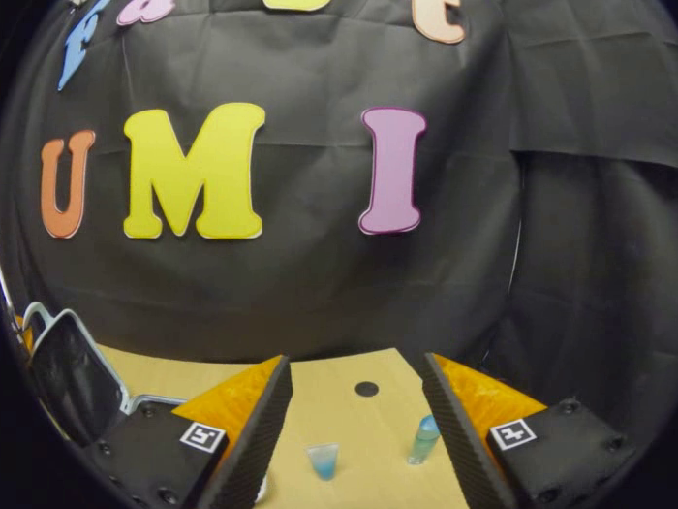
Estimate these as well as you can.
Input: Guess how far the point at <549, 341> is from the lens.
a) 48.6 in
b) 29.7 in
Output: b
Input: Is the separation between the point at <284, 338> and the camera under 20 in?
a) No
b) Yes
Output: a
Input: Determine whether the point at <613, 162> is positioned at a distance of less than 50 in from the camera.
a) No
b) Yes
Output: b
Input: Taking depth into account, what's the distance between the point at <309, 6> and the point at <284, 338>?
a) 14.5 in
b) 59.9 in
c) 37.4 in
d) 23.3 in
Output: c
Input: I'd like the distance from the camera to the point at <209, 284>.
a) 11.5 in
b) 41.5 in
c) 27.0 in
d) 17.6 in
Output: c
Input: How far is the point at <613, 162> away from the point at <209, 284>?
a) 41.2 in
b) 83.6 in
Output: a
